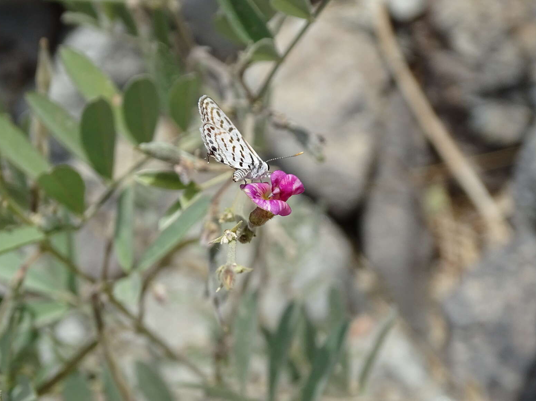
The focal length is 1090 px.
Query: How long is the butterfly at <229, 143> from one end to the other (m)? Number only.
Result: 0.017
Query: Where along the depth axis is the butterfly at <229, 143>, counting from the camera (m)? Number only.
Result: 0.188
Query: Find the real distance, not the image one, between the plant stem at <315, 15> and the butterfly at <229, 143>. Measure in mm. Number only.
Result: 37
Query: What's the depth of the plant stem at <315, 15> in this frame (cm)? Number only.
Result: 21.1
